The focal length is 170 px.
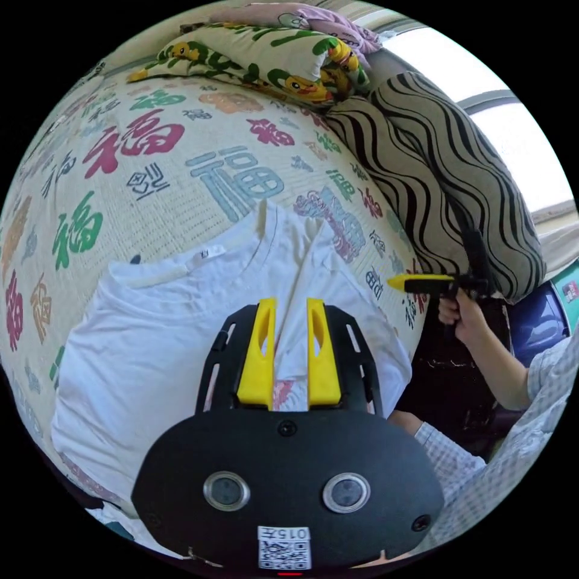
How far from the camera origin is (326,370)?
7.1 centimetres

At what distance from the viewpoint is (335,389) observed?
0.206 ft

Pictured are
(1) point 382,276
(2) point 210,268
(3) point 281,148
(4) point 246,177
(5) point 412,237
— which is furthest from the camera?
(5) point 412,237

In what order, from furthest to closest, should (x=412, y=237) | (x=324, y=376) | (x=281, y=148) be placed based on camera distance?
(x=412, y=237), (x=281, y=148), (x=324, y=376)

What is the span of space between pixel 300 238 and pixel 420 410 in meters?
0.678

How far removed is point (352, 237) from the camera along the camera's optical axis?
13.46 inches

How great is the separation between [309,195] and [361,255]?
0.167 meters

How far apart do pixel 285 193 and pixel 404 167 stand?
1.657 ft

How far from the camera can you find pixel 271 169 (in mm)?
264

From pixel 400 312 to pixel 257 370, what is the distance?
0.459 m

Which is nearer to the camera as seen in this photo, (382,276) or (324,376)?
(324,376)

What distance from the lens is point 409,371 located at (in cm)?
38.4

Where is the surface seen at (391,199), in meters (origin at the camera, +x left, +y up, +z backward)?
(-0.363, 0.355, -0.507)

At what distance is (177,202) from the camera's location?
0.570ft

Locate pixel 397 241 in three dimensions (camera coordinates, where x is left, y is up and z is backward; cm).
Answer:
(-35.3, 18.2, -49.1)

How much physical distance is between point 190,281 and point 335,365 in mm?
175

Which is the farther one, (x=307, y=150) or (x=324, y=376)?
(x=307, y=150)

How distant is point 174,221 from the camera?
17.1cm

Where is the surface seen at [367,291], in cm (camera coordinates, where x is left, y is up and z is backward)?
(-15.5, 1.0, -33.4)

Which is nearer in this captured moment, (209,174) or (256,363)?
(256,363)

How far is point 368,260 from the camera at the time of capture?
359mm

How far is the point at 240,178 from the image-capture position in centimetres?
22.7

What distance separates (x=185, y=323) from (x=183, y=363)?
45mm
